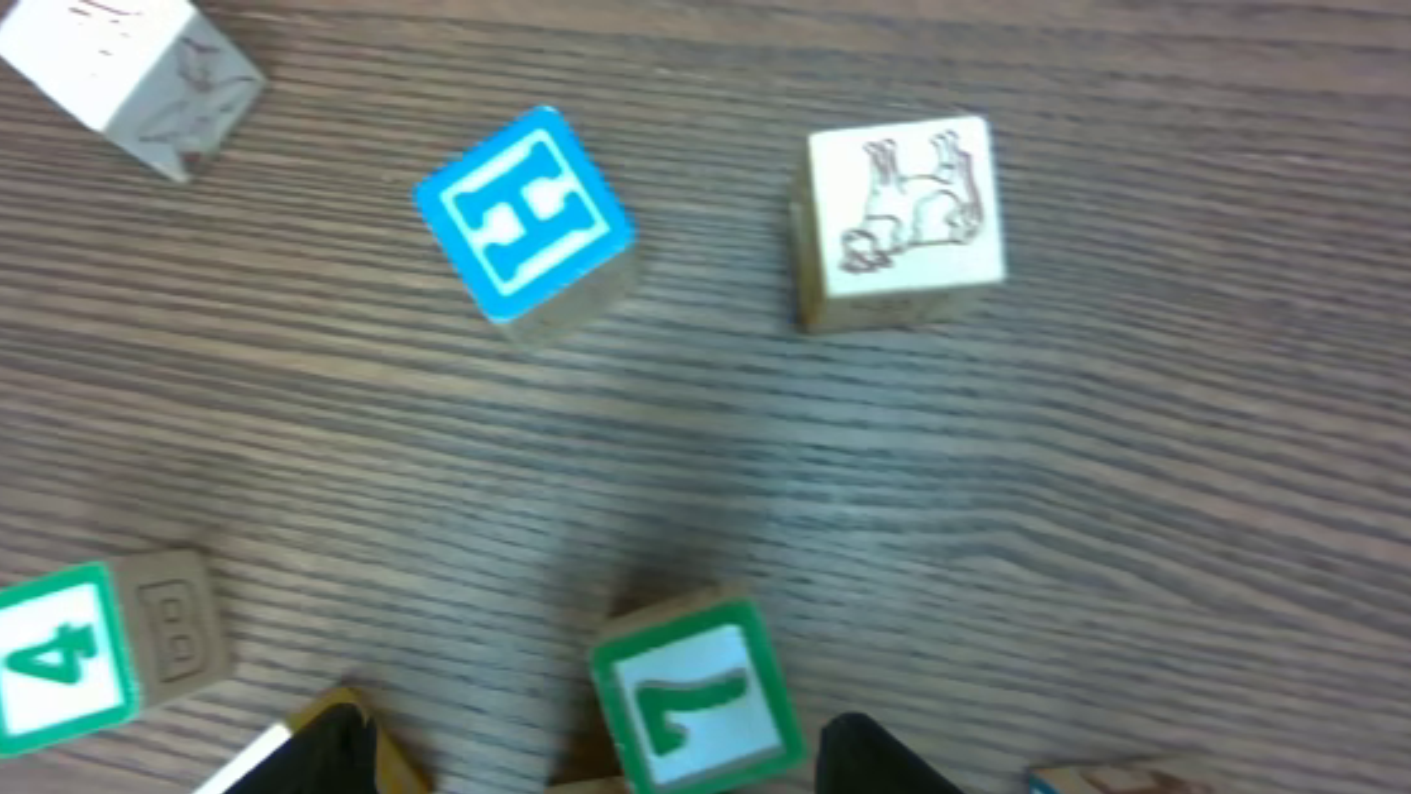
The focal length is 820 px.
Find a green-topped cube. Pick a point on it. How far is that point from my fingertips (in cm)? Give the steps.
Where the fingertips would meet: at (615, 753), depth ≈ 9.5 cm
Green-topped cube: at (684, 658), depth ≈ 13.6 cm
Forward = object depth - fingertip depth = 13.6 - 9.5 = 4.1 cm
Right of the fingertips ≈ 1.1 cm
Down from the fingertips ≈ 0.0 cm
Total distance = sqrt(forward^2 + right^2 + down^2) = sqrt(4.1^2 + 1.1^2 + 0.0^2) = 4.2 cm
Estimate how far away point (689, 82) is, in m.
0.17
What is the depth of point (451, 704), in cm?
17.1
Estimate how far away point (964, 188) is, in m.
0.14
